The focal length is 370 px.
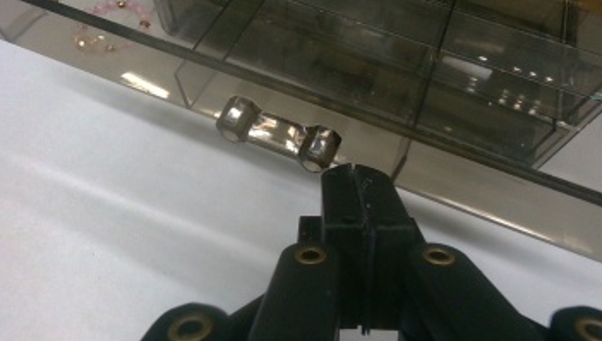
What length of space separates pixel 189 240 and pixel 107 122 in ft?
0.274

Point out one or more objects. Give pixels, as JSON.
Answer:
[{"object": "pink bead bracelet", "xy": [107, 24]}, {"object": "shiny metal handle", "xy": [276, 134]}, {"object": "smoked clear drawer box", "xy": [381, 50]}]

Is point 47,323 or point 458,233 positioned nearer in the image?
point 47,323

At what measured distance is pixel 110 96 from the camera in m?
0.210

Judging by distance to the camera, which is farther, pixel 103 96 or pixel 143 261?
pixel 103 96

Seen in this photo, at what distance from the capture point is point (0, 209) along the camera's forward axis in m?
0.173

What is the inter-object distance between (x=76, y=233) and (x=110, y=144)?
0.049 metres

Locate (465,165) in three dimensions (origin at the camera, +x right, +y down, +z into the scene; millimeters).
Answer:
(43, -1, 95)

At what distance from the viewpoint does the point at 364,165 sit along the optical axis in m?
0.103

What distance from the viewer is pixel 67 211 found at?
17.4 centimetres

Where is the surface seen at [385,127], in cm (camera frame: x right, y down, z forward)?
(1.9, -1.0, 8.3)

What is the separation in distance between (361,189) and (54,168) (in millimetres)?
164

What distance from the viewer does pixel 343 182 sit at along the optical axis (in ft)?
0.319

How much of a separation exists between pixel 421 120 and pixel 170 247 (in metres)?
0.145

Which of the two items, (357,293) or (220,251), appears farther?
(220,251)

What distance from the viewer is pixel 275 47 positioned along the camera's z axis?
21.0 cm

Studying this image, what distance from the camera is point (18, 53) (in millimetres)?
222

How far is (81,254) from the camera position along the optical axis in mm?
164
